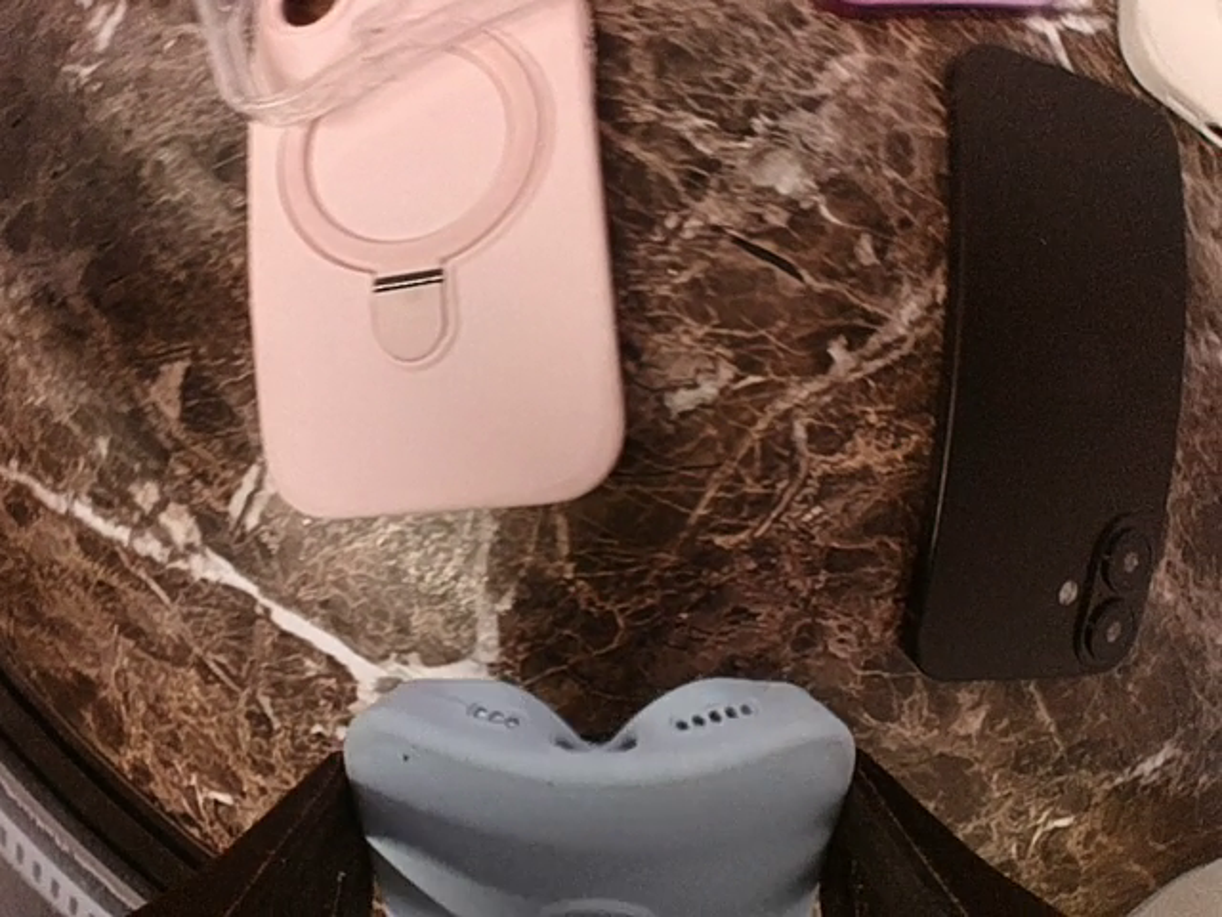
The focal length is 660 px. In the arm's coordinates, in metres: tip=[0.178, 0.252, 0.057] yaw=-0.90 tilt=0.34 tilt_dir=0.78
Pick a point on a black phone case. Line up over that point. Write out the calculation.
Black phone case: at (1054, 453)
Going straight down, the gripper lands at: (595, 792)
Offset right in the picture ≈ 0.102 m
Offset up in the picture ≈ 0.049 m
Picture right, in the arm's axes = (cos(yaw), sin(yaw)) = (cos(-0.90), sin(-0.90)) = (0.622, -0.783)
Picture up, in the arm's axes = (-sin(yaw), cos(yaw)) = (0.783, 0.622)
Move = offset right * picture right + offset up * picture up = 0.102 * (0.622, -0.783) + 0.049 * (0.783, 0.622) = (0.102, -0.049) m
New position = tip + move = (0.178, 0.252) + (0.102, -0.049) = (0.280, 0.203) m
Distance to move = sqrt(0.102^2 + (-0.049)^2) = 0.113 m
Lined up already (within 0.02 m)? 0.113 >= 0.02, so no
